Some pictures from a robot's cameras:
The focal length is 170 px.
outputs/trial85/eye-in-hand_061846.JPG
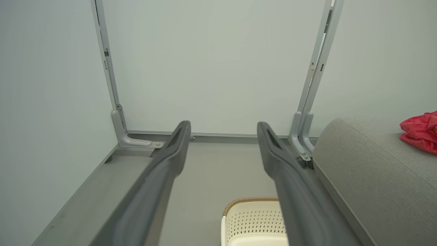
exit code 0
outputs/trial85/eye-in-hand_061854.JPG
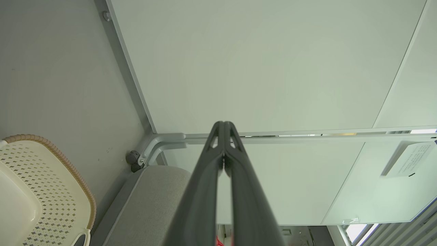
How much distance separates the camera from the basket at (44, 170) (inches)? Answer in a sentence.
The depth is 14.3 in.

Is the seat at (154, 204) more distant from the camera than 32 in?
No

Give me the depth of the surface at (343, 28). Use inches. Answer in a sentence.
I'd say 23.2 in.

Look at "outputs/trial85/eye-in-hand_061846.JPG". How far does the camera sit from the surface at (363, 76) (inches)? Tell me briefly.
Looks like 33.1 in.

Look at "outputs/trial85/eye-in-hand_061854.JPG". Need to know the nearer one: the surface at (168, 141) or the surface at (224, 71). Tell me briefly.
The surface at (224, 71), by the look of it.

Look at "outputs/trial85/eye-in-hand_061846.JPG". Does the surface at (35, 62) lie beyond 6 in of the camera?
Yes

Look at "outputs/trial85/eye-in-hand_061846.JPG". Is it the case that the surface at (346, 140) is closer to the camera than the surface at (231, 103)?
Yes

